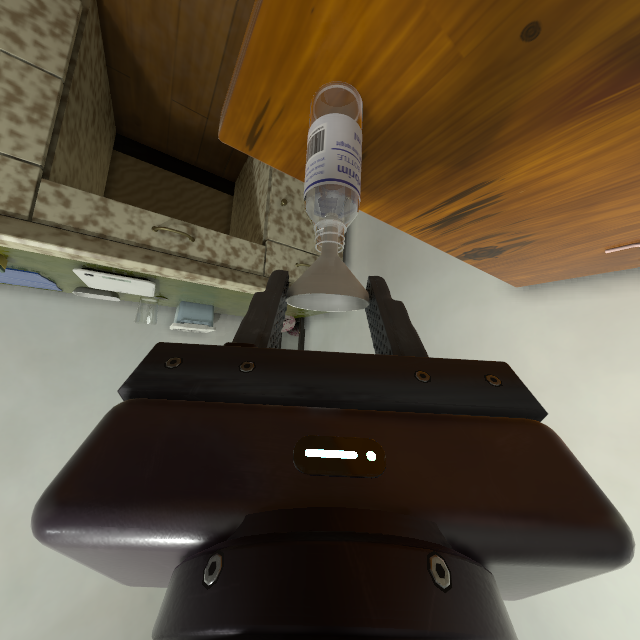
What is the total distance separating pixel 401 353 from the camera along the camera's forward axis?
0.326 ft

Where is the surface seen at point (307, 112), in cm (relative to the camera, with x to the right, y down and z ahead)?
(-0.9, -14.3, 17.4)

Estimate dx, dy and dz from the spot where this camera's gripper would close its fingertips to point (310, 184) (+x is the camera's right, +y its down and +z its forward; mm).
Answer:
(-10, -58, -15)

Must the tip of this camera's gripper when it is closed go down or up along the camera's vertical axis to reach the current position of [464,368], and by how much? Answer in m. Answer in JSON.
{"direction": "down", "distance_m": 0.036}

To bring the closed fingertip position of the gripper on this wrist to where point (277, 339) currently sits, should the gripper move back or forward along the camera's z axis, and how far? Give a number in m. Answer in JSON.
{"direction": "back", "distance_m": 0.041}

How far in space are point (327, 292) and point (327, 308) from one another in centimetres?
4.9

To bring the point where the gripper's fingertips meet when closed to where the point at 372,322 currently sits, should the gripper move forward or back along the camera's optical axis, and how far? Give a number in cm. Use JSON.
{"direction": "back", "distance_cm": 2.8}

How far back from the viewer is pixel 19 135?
0.538 metres

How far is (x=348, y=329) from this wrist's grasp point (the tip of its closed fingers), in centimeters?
81.7

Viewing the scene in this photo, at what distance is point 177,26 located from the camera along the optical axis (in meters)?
0.722

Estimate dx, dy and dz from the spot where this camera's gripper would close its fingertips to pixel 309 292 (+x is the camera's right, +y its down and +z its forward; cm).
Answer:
(-1.0, 0.8, -3.6)

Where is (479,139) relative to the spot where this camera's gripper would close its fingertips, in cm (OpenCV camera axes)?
(11.4, -11.3, 2.5)

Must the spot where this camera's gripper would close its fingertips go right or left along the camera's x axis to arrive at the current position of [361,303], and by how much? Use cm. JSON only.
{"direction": "right", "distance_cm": 2.1}

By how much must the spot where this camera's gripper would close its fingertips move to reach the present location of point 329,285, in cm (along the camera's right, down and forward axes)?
(0.0, 0.4, -3.6)

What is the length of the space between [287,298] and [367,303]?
0.155 feet

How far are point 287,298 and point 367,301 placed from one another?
0.145ft

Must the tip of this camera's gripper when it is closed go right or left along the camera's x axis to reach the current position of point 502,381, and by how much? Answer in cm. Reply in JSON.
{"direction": "right", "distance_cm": 4.8}

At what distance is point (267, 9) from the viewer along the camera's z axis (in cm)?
12.3

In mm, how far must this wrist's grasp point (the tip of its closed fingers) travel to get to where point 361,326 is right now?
765

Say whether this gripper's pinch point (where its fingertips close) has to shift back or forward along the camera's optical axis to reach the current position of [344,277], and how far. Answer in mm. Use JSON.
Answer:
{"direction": "back", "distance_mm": 30}
